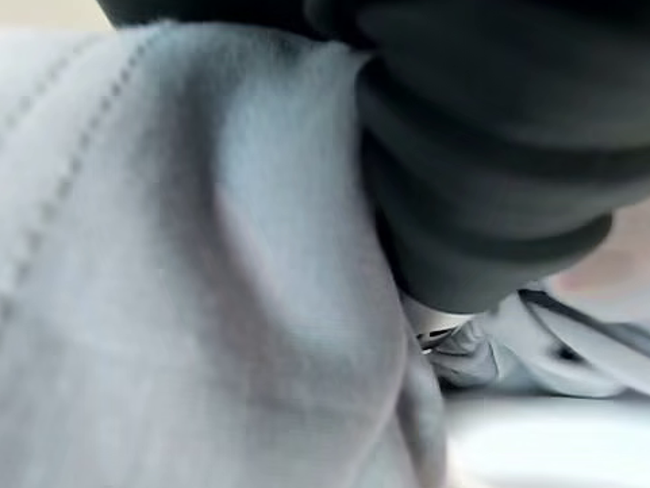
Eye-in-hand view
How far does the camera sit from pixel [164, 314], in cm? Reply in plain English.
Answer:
Pixel [164, 314] is at a depth of 6.8 centimetres.
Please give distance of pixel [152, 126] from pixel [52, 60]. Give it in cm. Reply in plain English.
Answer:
Taking depth into account, pixel [152, 126] and pixel [52, 60] are 2.3 centimetres apart.
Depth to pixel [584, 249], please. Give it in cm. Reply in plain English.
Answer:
In this image, the depth of pixel [584, 249] is roughly 7.9 centimetres.
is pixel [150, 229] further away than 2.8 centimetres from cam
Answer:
Yes.
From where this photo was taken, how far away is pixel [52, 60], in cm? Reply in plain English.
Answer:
The range from the camera to pixel [52, 60] is 7.6 centimetres.
